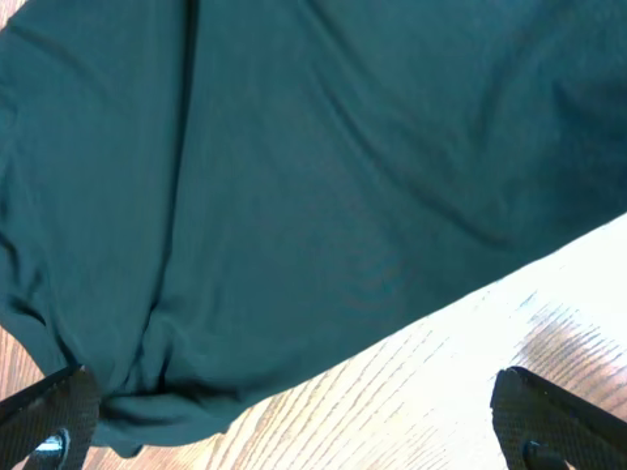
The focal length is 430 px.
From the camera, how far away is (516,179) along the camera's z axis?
249mm

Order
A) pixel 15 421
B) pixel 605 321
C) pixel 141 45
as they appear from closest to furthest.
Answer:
1. pixel 15 421
2. pixel 605 321
3. pixel 141 45

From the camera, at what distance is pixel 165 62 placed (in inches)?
11.60

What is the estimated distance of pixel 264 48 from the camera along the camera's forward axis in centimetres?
27.1

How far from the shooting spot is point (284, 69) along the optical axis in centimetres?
27.1

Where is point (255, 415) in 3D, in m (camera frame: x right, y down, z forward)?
(-0.051, 0.160, 0.372)

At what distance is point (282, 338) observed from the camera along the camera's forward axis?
331mm

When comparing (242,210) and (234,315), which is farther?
(234,315)

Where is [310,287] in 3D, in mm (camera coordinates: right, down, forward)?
(-3, 39, 312)

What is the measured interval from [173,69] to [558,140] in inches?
9.79

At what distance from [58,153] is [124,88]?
9.5 centimetres

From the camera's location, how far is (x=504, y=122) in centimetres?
24.2

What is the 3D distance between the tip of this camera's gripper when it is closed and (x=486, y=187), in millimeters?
203

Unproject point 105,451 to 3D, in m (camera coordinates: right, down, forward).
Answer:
(-0.234, 0.243, 0.463)

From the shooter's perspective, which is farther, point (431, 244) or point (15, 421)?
point (431, 244)

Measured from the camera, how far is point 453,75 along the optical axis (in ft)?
0.80

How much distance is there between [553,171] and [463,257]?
70mm

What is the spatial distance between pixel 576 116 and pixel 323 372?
24.1 cm

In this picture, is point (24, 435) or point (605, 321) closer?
point (24, 435)

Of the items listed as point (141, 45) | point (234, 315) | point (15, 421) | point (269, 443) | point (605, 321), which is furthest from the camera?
point (269, 443)

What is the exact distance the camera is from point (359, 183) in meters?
0.28

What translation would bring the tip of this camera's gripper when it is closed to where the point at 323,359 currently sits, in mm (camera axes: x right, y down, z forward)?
(12, 61, 231)

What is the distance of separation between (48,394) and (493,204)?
244mm

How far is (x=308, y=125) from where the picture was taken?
278 millimetres

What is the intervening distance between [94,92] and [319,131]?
18.6cm

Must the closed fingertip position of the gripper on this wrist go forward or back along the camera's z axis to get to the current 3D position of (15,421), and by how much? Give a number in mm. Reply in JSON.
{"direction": "back", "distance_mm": 29}

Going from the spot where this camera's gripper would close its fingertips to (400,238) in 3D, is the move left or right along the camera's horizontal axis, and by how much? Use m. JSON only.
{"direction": "right", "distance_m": 0.061}
